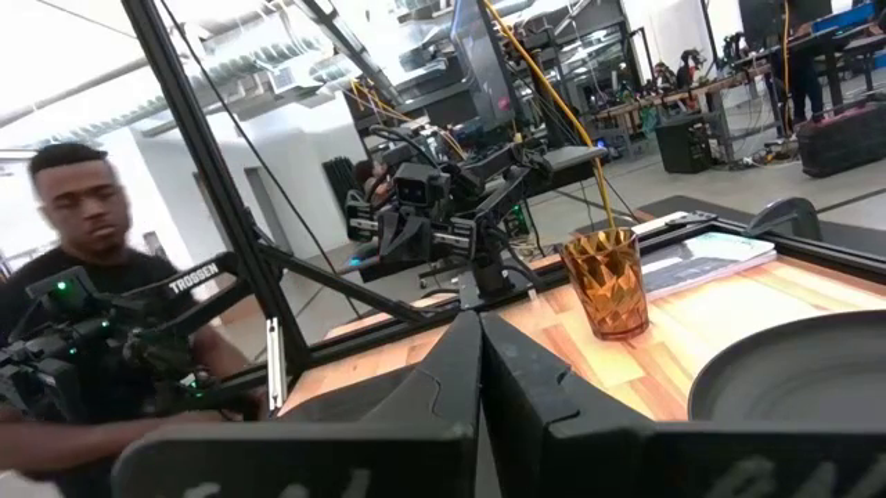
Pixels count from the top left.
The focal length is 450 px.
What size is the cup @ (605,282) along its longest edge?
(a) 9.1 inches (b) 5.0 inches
(b)
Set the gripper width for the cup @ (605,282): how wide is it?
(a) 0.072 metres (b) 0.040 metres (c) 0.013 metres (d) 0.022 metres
(a)
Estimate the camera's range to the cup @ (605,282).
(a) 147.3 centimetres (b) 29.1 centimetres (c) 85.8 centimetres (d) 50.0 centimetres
(d)
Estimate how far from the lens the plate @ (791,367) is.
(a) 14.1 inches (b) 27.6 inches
(a)
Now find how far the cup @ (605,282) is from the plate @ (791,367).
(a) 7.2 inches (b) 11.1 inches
(a)
